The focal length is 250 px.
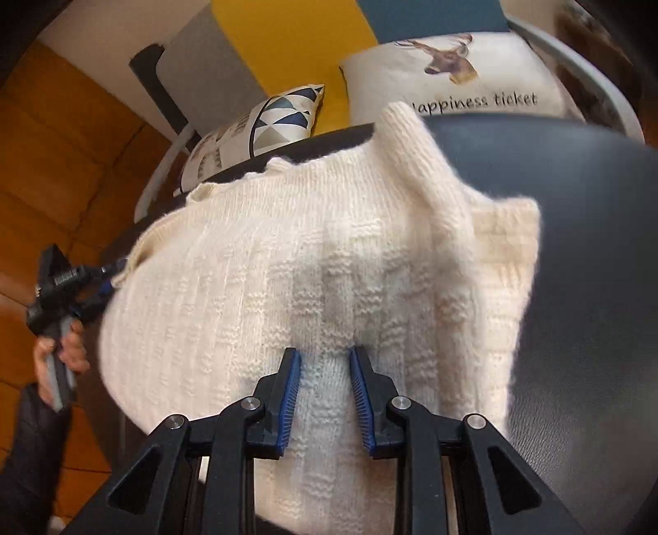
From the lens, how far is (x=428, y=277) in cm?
11.1

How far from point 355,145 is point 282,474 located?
0.24 meters

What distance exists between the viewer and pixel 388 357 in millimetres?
110

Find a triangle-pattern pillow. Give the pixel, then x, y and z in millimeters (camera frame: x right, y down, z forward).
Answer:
(263, 124), at (-145, -391, 510)

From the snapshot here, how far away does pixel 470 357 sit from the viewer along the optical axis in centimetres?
8.6

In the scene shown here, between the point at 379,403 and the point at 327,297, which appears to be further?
the point at 327,297

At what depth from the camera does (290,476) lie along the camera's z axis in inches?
3.74

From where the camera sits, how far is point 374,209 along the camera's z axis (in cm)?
14.2

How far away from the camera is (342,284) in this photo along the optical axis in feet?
0.43

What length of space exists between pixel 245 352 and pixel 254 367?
0.01 metres

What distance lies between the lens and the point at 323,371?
0.380ft

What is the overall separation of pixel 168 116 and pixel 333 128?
80.5 centimetres

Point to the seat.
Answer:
(584,255)

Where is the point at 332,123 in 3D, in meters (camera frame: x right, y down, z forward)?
(0.022, -0.417, 0.556)

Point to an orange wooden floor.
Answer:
[62, 144]

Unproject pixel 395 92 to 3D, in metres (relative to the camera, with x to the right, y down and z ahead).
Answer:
(0.137, -0.367, 0.364)

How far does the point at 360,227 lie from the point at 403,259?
0.03 meters

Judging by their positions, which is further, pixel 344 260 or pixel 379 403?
pixel 344 260

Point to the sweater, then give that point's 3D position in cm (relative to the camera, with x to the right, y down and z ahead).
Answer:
[288, 255], at (-2.1, -1.8, 15.0)

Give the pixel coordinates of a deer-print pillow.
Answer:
[452, 78]

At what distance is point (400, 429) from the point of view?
0.222 ft

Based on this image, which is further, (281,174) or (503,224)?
(281,174)
